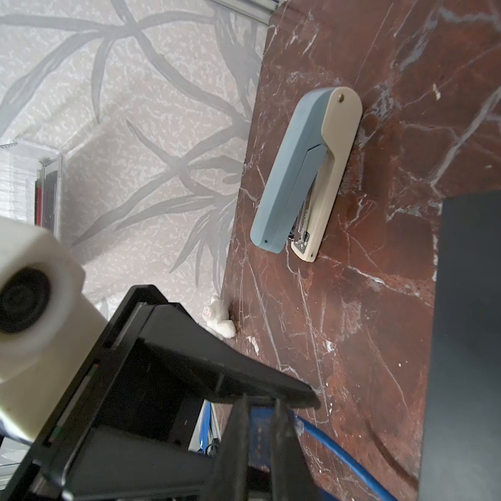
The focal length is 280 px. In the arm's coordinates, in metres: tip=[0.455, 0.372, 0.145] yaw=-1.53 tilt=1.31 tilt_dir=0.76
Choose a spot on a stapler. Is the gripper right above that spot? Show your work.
Stapler: at (297, 199)
Spot straight below the gripper: (461, 397)
Error right in the picture ≈ -0.101 m
Error up in the picture ≈ 0.149 m
Picture right, in the arm's axes = (cos(yaw), sin(yaw)) = (cos(-1.53), sin(-1.53)) = (0.041, -0.999)
Picture up, in the arm's axes = (-sin(yaw), cos(yaw)) = (0.999, 0.041)
Move = error right · picture right + error up · picture up = -0.101 · (0.041, -0.999) + 0.149 · (0.999, 0.041) = (0.145, 0.107) m
Target = tip + move = (0.455, 0.372) + (0.145, 0.107) = (0.600, 0.479) m
Length of the move = √(0.145² + 0.107²) = 0.180 m
Lined up (within 0.02 m)? 0.180 ≥ 0.02, so no
